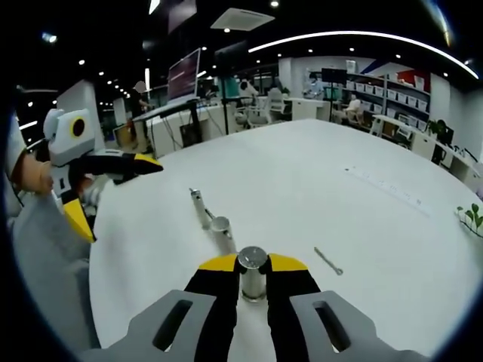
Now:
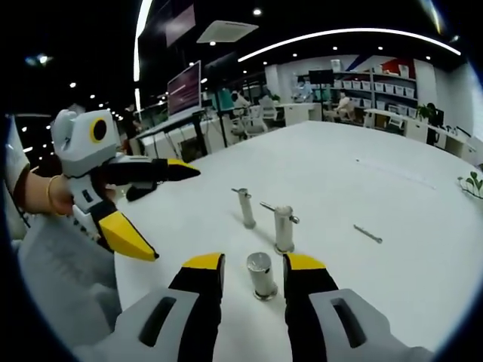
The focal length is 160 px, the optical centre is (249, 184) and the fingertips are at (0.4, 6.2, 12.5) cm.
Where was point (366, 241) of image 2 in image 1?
[325, 270]
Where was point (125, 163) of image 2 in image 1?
[100, 156]
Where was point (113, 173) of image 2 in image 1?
[89, 166]
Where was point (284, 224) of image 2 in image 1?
[223, 236]
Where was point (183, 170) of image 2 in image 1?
[147, 165]
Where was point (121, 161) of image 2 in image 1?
[97, 154]
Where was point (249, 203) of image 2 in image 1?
[201, 205]
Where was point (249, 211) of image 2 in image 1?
[203, 213]
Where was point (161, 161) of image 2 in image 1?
[129, 156]
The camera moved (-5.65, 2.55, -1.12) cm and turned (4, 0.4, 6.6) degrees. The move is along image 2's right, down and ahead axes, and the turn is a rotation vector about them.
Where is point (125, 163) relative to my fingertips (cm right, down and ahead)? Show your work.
Match in image 1: (100, 156)
Lens distortion: too large to triangulate
Depth: about 15.6 cm
Right of the camera: about -15.7 cm
Down from the camera: about -2.7 cm
Offset = (right, down, depth) - fingertips = (-15.7, -2.7, 15.6) - (0.4, 6.2, 12.5) = (-16.1, -8.9, 3.1) cm
Is that point where the fingertips would close? no
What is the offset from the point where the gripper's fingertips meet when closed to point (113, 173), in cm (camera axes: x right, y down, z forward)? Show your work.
Match in image 1: (89, 166)
Lens distortion: too large to triangulate
Depth: about 14.6 cm
Right of the camera: about -17.1 cm
Down from the camera: about -1.4 cm
Offset = (right, down, depth) - fingertips = (-17.1, -1.4, 14.6) - (0.4, 6.2, 12.5) = (-17.5, -7.6, 2.1) cm
Is that point where the fingertips would close? no
